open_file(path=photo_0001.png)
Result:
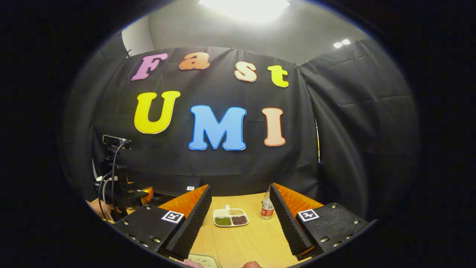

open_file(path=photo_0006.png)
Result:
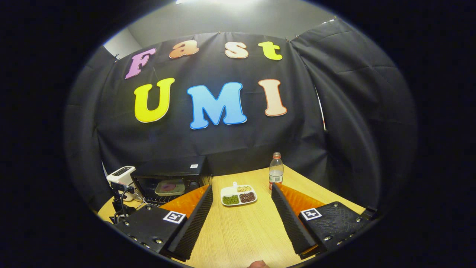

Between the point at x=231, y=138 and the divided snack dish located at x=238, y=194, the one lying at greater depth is the point at x=231, y=138.
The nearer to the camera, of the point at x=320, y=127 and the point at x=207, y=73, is the point at x=207, y=73.
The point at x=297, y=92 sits 29.7 inches from the camera.
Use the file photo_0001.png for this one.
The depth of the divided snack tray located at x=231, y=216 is 16.6 inches.
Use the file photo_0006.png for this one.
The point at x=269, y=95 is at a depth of 28.2 inches.
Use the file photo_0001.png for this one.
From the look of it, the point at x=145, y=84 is 22.0 inches from the camera.
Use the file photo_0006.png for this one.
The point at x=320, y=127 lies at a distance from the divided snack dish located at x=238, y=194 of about 31.0 inches.
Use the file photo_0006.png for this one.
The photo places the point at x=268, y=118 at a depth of 28.4 inches.
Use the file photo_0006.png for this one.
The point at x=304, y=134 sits 30.3 inches from the camera.
